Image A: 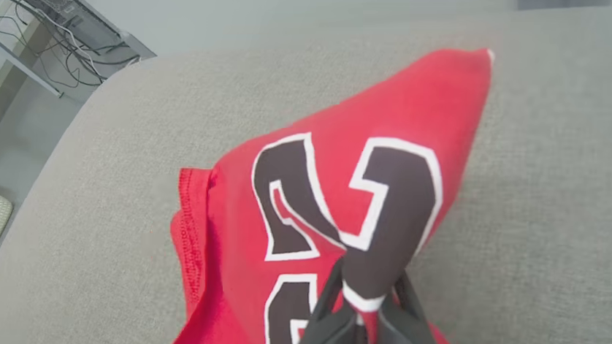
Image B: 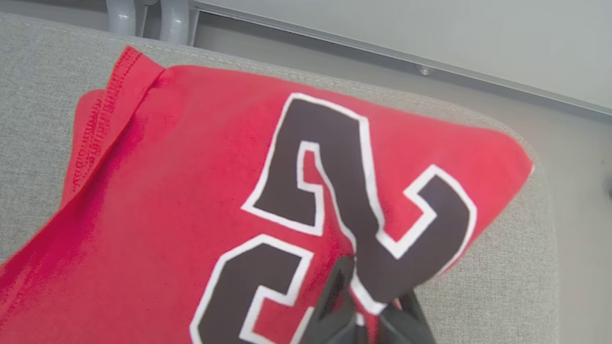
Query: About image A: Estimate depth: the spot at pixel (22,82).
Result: 213.5 cm
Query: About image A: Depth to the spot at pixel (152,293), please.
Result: 29.0 cm
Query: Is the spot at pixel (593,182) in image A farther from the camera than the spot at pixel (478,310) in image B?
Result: nope
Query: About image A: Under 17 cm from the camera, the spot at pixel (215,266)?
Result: nope
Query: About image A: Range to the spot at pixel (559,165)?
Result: 16.5 cm
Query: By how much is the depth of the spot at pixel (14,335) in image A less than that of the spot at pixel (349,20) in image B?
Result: 14.7 cm
